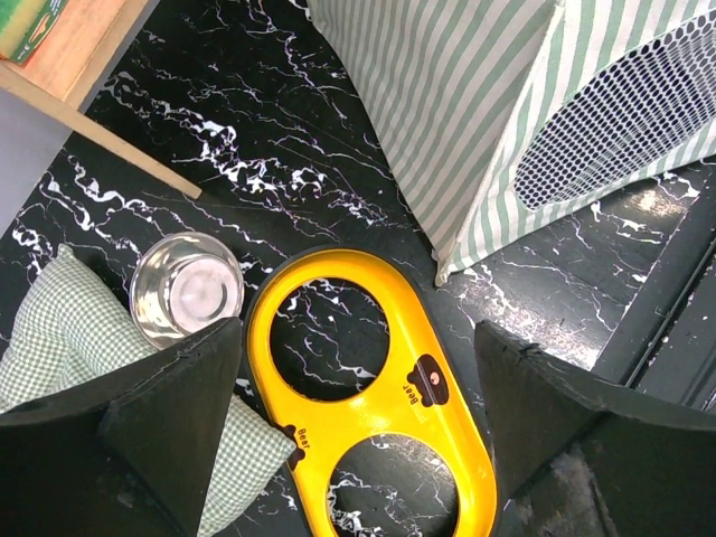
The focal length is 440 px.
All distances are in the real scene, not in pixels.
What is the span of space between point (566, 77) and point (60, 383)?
0.57 m

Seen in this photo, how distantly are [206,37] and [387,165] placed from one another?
1.011 ft

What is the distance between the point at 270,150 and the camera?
0.54 m

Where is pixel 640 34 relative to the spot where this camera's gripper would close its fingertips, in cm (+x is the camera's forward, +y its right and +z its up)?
(9.3, 15.9, 15.3)

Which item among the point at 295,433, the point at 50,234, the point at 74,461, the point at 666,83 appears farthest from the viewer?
the point at 50,234

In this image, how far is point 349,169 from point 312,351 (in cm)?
21.6

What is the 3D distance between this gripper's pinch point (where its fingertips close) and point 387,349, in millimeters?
338

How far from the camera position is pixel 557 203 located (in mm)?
399

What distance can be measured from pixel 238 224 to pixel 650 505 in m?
0.51

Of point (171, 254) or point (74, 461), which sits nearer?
point (74, 461)

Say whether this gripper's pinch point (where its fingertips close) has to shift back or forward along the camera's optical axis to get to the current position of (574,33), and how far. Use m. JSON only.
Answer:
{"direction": "forward", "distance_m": 0.075}

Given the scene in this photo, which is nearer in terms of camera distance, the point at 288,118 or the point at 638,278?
the point at 638,278

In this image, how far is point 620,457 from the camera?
0.210 ft

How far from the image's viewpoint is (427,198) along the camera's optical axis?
1.371ft

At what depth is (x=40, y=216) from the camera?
577mm

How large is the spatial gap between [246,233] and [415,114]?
25.0 cm

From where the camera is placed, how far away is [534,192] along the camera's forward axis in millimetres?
369

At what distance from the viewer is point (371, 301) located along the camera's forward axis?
1.602 ft

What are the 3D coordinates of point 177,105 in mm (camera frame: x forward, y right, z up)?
(566, -238, 218)

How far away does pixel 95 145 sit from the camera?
0.58 m

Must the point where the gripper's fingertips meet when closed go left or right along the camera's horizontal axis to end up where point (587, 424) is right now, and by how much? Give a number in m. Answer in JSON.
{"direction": "right", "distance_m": 0.041}

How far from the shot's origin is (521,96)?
0.24 metres

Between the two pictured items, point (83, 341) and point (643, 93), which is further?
point (83, 341)

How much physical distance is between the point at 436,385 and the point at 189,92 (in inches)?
18.80

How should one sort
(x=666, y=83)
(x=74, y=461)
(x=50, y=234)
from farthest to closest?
1. (x=50, y=234)
2. (x=666, y=83)
3. (x=74, y=461)

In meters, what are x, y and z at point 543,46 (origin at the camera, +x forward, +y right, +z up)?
(0.221, 0.094, 0.116)

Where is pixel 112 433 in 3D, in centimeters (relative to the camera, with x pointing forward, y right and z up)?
(7.3, -4.2, -2.7)
